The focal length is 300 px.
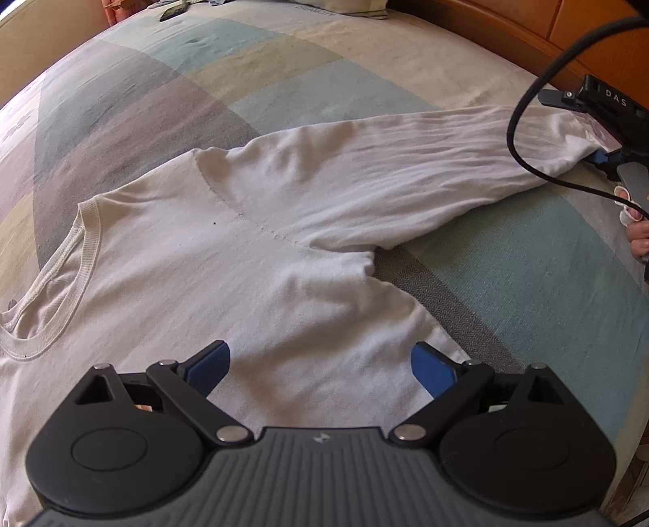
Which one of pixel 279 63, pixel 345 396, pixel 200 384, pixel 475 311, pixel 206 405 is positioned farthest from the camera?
pixel 279 63

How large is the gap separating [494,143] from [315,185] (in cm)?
18.8

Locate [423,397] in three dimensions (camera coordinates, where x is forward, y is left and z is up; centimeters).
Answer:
(15.1, -5.7, -6.9)

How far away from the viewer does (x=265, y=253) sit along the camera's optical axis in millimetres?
182

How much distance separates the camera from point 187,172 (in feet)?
0.677

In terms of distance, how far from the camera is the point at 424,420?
65mm

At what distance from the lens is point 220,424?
65 millimetres

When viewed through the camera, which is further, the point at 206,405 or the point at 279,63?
the point at 279,63

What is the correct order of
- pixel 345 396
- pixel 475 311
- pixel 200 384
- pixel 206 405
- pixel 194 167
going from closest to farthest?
1. pixel 206 405
2. pixel 200 384
3. pixel 345 396
4. pixel 475 311
5. pixel 194 167

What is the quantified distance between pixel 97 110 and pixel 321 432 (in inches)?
18.05

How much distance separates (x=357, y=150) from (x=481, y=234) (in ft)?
0.382

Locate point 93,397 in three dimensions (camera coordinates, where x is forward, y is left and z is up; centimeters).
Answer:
(7.0, 7.3, -4.0)

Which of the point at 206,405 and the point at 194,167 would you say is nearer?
the point at 206,405

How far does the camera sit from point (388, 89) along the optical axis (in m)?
0.279

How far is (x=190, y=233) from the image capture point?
19.2 cm

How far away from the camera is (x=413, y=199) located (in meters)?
0.195

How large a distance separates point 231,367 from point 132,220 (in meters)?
0.142

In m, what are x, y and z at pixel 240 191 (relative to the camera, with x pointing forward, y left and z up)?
(0.207, 0.058, 0.059)

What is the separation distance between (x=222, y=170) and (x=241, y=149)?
2.5cm

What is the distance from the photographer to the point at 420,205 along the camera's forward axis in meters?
0.194

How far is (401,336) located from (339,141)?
0.534 feet

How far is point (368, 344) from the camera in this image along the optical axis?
0.525 ft

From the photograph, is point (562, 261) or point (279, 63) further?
point (279, 63)
